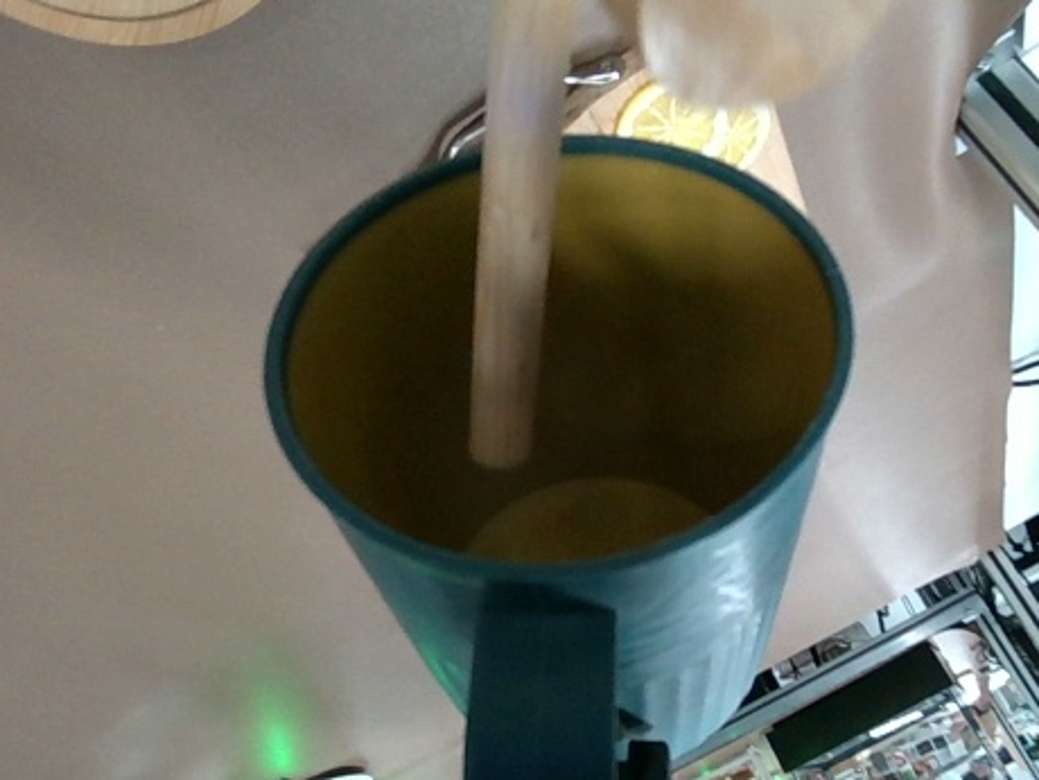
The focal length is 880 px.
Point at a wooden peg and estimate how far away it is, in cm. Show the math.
Pixel: (516, 234)
Edges: (479, 198), (553, 206)
Span in the image = sqrt((553 - 479)^2 + (206 - 198)^2) = 74 px
Actual span ≈ 1.0 cm
Distance = focal length * actual span / span in the image = 880 * 1.0 / 74 = 11.9 cm
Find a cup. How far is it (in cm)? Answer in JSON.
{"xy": [583, 593], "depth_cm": 10.9}
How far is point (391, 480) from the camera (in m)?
0.163
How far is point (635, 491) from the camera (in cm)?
20.2
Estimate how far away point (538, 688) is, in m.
0.107
